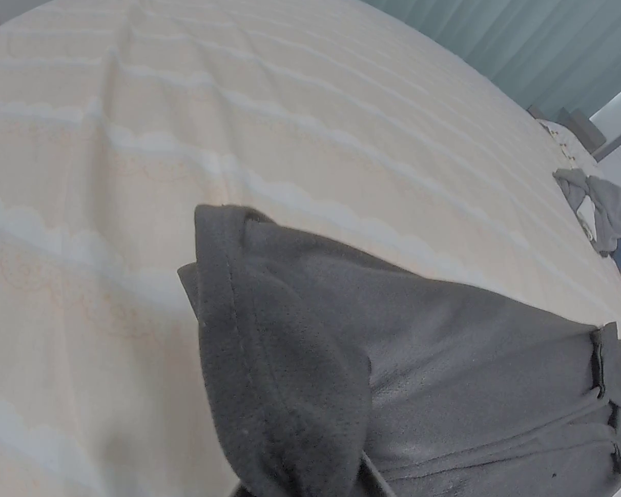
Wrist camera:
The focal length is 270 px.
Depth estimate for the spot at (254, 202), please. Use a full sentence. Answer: The photo places the spot at (254, 202) at a depth of 13.7 centimeters.
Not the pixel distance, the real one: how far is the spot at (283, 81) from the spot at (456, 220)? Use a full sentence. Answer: The distance of the spot at (283, 81) from the spot at (456, 220) is about 18.6 centimeters.
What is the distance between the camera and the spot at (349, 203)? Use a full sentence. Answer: From where the picture was taken, the spot at (349, 203) is about 16.2 centimeters away.
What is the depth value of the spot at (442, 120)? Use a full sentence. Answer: The camera sees the spot at (442, 120) at a depth of 31.4 centimeters.
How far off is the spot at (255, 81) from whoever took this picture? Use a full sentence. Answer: The distance between the lens and the spot at (255, 81) is 20.1 centimeters.
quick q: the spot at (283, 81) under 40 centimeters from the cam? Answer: yes
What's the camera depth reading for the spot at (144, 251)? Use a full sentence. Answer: The photo places the spot at (144, 251) at a depth of 10.2 centimeters.
